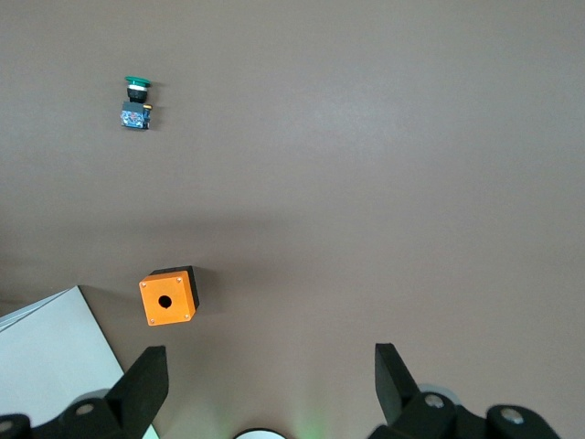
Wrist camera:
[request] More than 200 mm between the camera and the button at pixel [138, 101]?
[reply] Yes.
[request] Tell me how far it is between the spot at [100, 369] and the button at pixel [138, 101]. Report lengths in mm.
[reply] About 456 mm.
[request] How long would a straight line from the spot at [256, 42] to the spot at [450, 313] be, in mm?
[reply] About 586 mm.
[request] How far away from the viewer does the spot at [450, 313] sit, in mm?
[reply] About 657 mm.
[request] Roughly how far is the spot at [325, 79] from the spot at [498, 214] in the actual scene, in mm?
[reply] About 384 mm.
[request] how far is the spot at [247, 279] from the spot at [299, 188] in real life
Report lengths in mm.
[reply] About 188 mm.
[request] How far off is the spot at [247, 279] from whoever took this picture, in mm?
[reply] About 638 mm.
